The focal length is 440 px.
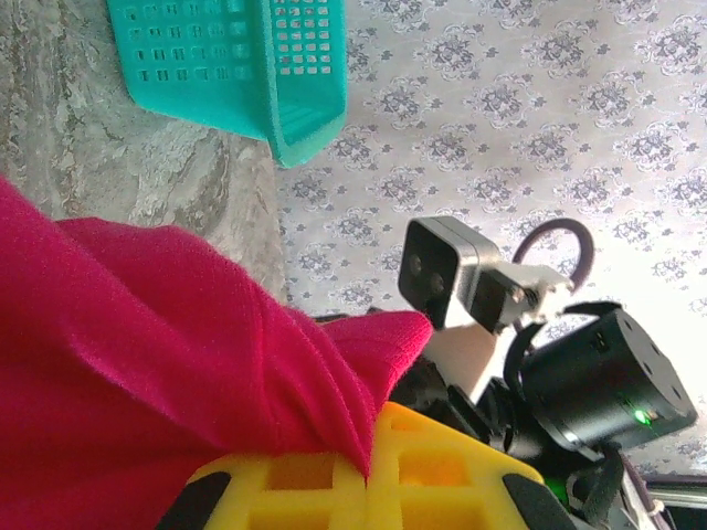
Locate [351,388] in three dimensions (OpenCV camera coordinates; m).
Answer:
(-0.001, 0.020, 0.072)

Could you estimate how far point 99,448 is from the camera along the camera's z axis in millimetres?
73

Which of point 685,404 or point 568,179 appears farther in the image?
point 568,179

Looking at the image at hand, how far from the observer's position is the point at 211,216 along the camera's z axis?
1.278 feet

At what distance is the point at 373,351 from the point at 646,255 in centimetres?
67.2

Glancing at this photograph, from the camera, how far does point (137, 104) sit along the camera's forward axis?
10.72 inches

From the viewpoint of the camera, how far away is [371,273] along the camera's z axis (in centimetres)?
67.6

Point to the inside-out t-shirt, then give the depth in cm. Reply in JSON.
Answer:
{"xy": [134, 366], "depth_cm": 6.6}

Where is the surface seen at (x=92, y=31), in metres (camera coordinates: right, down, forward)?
(-0.148, -0.130, 0.237)

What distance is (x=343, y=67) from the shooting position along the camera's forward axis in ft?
1.45

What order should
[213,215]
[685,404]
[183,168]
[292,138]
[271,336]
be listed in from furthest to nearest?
[213,215] → [183,168] → [292,138] → [685,404] → [271,336]

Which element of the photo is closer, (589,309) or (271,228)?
(589,309)

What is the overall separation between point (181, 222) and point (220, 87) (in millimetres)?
133

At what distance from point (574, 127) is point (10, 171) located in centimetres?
58.0

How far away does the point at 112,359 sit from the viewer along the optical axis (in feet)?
0.21

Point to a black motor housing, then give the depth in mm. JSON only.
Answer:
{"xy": [602, 381], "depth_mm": 206}

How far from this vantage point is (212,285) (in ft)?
0.24

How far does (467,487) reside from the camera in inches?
2.32

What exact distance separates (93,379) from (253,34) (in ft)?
0.66
